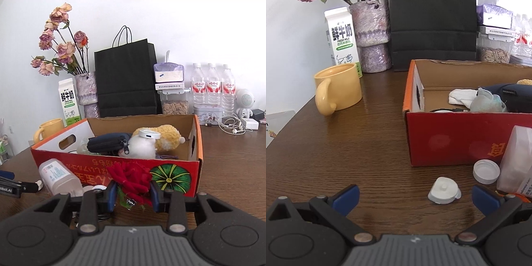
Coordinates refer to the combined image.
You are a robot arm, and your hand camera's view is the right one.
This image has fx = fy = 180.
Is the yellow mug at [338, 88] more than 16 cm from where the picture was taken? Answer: yes
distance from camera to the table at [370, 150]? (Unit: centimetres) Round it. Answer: 23 cm
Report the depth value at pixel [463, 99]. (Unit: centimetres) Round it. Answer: 30 cm
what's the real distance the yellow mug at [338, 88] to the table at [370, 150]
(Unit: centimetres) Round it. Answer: 16 cm
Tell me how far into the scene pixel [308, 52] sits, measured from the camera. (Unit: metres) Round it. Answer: 0.61 m
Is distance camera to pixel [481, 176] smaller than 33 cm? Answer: yes
